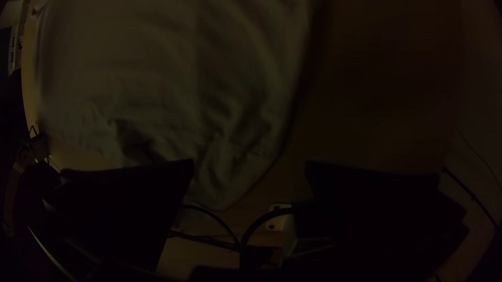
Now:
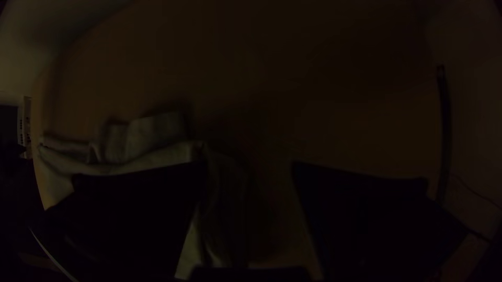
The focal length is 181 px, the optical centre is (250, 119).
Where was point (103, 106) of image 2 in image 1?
out of view
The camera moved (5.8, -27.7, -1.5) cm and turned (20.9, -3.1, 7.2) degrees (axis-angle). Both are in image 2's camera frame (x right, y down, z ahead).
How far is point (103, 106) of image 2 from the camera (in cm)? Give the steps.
Same point in image 1: out of view, so can't triangulate
Estimated depth ≈ 20.4 cm
